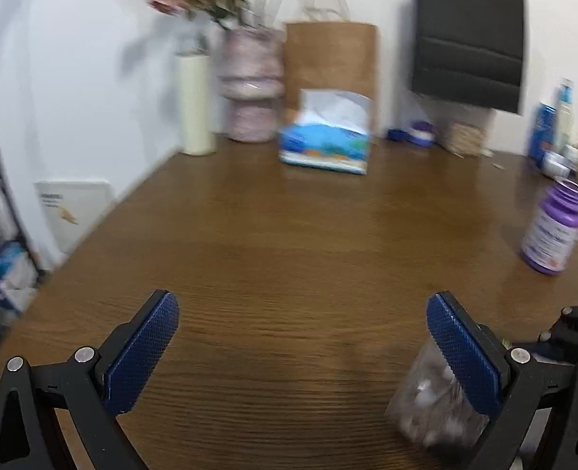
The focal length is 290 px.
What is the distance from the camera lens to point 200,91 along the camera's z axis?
46.7 cm

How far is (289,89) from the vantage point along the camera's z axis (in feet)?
1.896

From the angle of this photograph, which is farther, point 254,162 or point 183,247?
point 254,162

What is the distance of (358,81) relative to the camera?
0.540 meters

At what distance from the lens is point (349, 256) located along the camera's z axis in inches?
11.06

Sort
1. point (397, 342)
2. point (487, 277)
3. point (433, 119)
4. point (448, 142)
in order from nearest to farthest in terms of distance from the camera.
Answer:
point (397, 342) < point (487, 277) < point (448, 142) < point (433, 119)

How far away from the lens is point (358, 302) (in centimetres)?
23.2

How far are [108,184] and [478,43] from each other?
1059mm

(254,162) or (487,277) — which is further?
(254,162)

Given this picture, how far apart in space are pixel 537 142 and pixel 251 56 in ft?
2.594

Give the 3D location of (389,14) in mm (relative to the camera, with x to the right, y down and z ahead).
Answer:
(223, -491, 495)

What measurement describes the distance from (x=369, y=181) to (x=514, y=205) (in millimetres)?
253

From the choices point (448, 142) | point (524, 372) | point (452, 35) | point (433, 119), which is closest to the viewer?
point (524, 372)

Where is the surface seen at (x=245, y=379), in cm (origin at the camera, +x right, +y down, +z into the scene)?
(-2.9, 9.5, 17.5)

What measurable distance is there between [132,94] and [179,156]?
1.071 feet

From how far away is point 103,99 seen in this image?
2.124ft

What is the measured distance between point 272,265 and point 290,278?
0.079 feet

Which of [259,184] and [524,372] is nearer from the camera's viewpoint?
[524,372]

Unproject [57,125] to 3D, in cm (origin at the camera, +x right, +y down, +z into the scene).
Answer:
(-76.9, -32.9, 69.2)

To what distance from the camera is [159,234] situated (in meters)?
0.307

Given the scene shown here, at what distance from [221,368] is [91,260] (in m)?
0.192

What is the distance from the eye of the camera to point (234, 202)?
0.371m

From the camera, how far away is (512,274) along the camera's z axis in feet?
0.804
